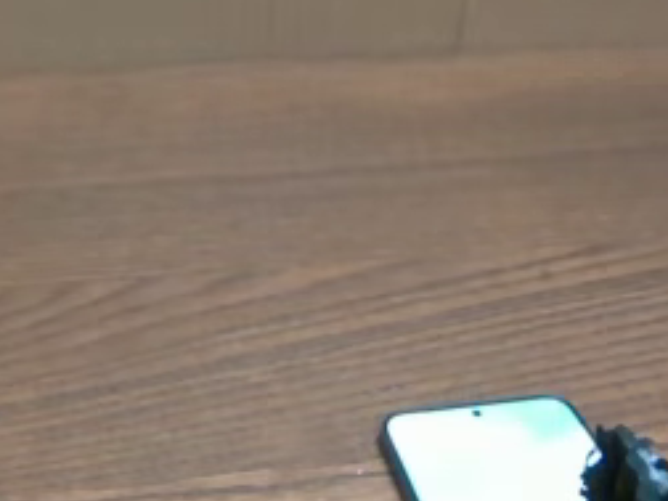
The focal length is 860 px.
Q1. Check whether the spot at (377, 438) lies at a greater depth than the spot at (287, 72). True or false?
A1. False.

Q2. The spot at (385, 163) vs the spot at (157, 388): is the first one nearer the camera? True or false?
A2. False.

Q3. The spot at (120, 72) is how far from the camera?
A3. Around 59.5 cm.

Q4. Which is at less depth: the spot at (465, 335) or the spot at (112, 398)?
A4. The spot at (112, 398).

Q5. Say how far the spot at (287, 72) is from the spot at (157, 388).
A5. Around 33.0 cm.

